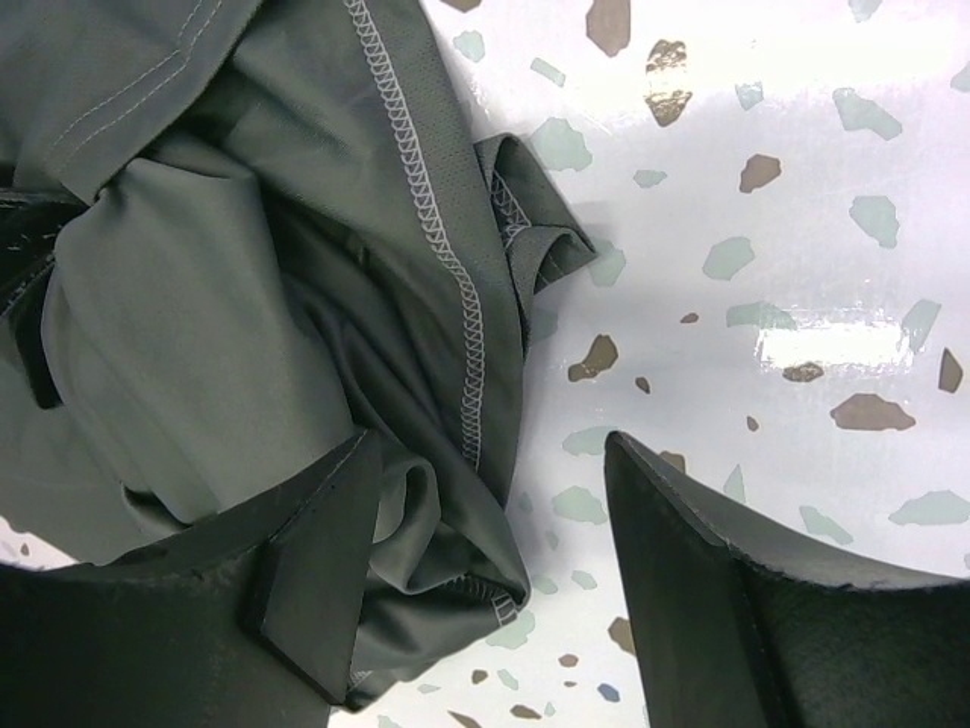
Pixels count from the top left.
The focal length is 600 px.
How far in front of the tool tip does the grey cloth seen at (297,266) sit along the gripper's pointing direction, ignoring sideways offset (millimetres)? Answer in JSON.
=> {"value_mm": 58}
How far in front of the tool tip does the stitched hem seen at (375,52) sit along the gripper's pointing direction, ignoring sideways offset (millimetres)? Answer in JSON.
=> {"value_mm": 97}
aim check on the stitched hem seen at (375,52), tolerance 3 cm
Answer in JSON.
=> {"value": false}
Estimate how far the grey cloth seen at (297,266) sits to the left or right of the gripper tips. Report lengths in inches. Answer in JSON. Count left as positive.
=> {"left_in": 2.3}
